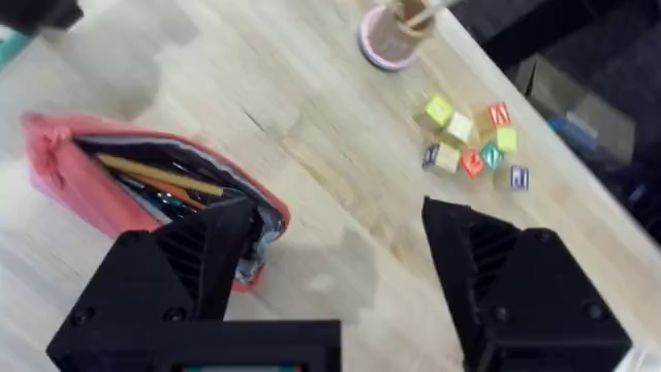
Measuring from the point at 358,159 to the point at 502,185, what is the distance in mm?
201

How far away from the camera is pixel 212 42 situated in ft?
1.341

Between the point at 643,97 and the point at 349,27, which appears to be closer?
the point at 349,27

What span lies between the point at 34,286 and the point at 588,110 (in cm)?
204.5

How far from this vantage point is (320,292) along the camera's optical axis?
0.412m

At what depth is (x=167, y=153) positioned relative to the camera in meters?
0.320

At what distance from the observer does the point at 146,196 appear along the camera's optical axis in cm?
33.5

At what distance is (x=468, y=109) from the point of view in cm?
51.4

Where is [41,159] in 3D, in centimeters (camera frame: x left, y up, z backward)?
(21.3, 1.6, -27.4)

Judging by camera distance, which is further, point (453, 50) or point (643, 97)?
point (643, 97)

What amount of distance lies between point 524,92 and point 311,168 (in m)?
1.518

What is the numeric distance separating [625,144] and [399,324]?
6.275ft

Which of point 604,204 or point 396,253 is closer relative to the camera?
point 396,253

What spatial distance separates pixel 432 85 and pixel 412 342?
0.323 m

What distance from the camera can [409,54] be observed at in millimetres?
455

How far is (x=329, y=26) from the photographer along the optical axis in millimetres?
460

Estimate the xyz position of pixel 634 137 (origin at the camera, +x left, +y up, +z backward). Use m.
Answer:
(-1.561, 0.225, -1.963)

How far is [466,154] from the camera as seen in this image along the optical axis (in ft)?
1.529

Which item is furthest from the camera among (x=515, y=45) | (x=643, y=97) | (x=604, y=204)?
(x=643, y=97)

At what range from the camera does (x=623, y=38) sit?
204.9cm

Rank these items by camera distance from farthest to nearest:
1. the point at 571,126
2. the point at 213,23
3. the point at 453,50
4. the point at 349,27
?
the point at 571,126, the point at 453,50, the point at 349,27, the point at 213,23

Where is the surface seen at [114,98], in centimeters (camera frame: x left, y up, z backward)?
(21.7, 8.1, -37.0)

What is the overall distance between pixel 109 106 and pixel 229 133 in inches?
4.52
